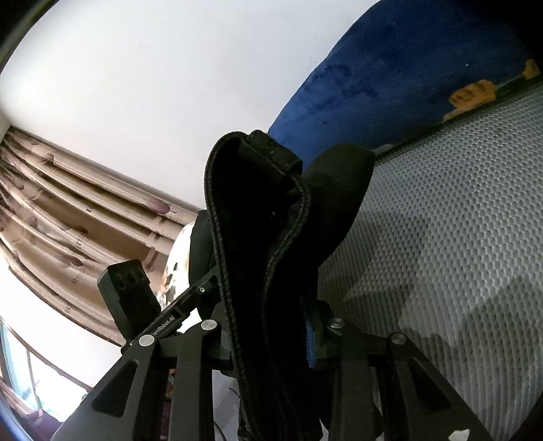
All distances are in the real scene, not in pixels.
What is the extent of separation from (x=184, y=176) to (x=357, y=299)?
891mm

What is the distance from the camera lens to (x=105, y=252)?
0.866 metres

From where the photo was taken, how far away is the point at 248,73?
385mm

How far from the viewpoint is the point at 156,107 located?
51.8 cm

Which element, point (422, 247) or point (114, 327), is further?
point (114, 327)

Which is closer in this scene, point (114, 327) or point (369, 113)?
point (369, 113)

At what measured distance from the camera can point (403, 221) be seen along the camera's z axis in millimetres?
145

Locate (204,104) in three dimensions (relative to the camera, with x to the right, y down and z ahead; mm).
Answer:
(-187, -357, 496)

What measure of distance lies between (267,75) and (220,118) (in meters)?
0.213

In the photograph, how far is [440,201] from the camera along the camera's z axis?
11.6cm

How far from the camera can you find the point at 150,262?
1.038 metres

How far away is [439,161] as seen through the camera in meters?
0.121

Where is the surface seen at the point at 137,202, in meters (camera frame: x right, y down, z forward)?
(-0.747, -0.155, 1.003)

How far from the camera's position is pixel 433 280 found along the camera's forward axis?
10.5 centimetres

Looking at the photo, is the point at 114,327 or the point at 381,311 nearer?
the point at 381,311

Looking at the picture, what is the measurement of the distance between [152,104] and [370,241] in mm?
711

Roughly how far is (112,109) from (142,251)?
0.766 meters
